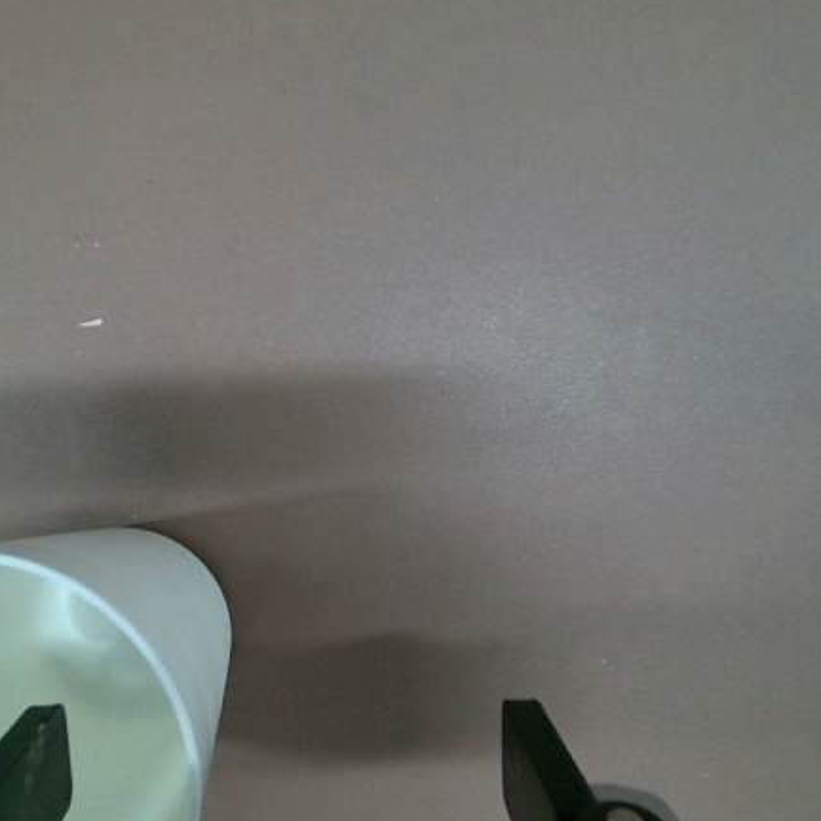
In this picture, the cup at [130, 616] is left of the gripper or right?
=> left
